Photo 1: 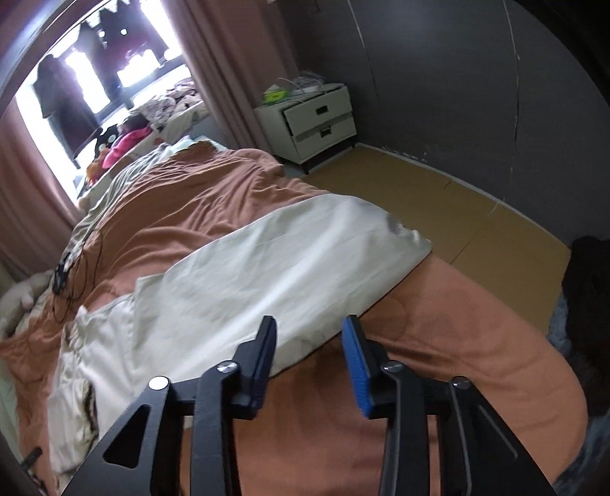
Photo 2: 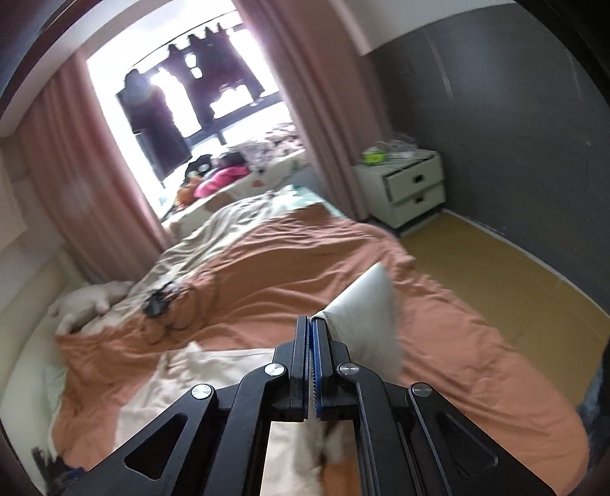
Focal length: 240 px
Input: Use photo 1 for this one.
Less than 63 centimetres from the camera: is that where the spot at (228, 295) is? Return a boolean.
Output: True
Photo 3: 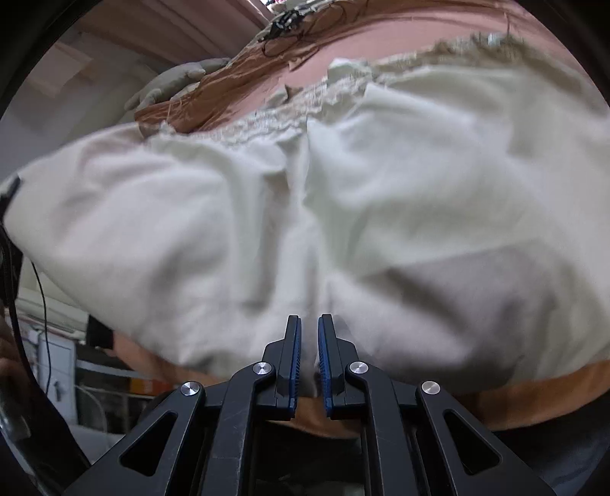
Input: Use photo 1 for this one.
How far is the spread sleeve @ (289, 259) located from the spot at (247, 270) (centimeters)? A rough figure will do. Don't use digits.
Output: Six centimetres.
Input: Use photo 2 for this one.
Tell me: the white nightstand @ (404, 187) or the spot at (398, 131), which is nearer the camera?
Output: The white nightstand @ (404, 187).
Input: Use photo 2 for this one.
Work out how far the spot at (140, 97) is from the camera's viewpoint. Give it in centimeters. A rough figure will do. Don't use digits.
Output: One hundred thirteen centimetres.
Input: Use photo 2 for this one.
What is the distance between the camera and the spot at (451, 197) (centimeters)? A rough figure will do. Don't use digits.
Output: One hundred twenty-one centimetres.
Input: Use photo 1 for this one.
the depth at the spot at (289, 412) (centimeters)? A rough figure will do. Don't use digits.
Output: Eighteen centimetres.
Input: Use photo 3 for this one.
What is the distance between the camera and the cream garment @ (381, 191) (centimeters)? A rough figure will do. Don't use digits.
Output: Thirteen centimetres.
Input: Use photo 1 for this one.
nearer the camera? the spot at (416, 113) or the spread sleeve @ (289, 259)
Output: The spread sleeve @ (289, 259).
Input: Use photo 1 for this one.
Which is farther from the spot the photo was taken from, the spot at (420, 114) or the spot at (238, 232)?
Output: The spot at (420, 114).
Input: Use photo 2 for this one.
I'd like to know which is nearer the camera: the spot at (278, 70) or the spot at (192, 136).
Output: The spot at (278, 70).
